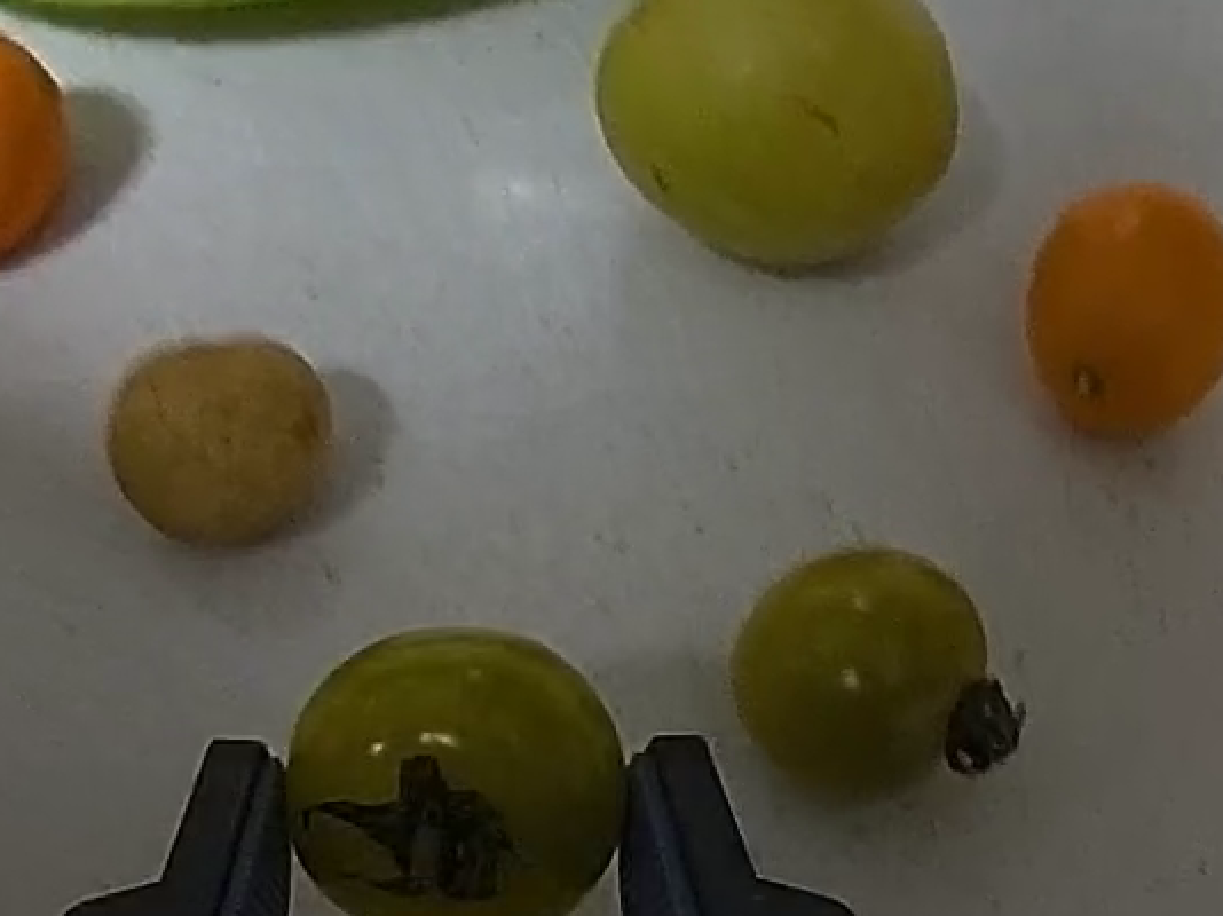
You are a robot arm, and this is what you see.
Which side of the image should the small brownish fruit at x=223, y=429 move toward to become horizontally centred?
right

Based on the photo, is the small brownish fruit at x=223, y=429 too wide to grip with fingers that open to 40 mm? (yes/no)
no

